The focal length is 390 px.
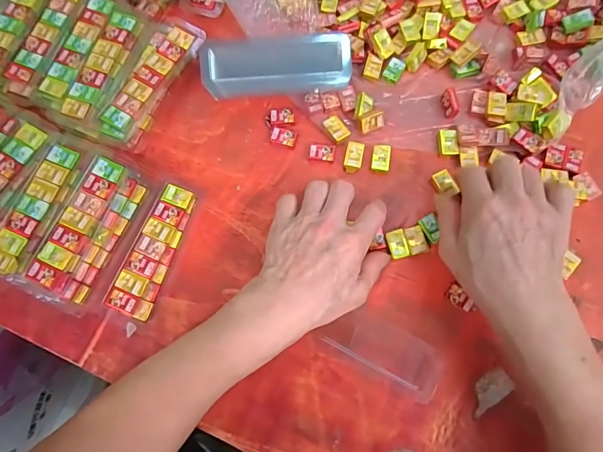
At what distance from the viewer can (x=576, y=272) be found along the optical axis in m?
0.355

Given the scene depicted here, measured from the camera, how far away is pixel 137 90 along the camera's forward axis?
373mm

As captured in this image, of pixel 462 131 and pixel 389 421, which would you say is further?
pixel 462 131

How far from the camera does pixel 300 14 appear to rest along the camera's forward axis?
40.7 centimetres

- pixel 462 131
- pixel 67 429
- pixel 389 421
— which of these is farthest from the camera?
pixel 462 131

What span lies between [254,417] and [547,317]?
0.239 m

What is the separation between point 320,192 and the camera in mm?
323

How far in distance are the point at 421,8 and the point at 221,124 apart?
9.69 inches

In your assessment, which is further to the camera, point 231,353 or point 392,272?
point 392,272

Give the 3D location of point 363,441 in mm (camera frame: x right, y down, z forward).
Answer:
(51, 178, 325)

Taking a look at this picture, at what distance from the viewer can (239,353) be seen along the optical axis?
275mm

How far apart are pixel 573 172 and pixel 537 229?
0.140 m

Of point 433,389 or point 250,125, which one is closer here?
point 433,389

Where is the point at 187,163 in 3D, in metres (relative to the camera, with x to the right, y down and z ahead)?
(-0.114, -0.063, 0.391)

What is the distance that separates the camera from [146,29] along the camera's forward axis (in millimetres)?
404

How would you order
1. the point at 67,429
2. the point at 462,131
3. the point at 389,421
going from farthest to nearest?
the point at 462,131
the point at 389,421
the point at 67,429

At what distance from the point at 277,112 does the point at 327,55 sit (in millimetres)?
78

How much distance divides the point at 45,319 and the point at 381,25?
428 mm

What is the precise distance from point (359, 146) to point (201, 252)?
18.1cm

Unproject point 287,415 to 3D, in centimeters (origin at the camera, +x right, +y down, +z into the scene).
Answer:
(-1.2, 16.0, 33.3)

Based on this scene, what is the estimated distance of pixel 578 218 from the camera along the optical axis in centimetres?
36.8

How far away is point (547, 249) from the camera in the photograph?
28.1 cm

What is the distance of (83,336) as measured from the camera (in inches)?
13.82
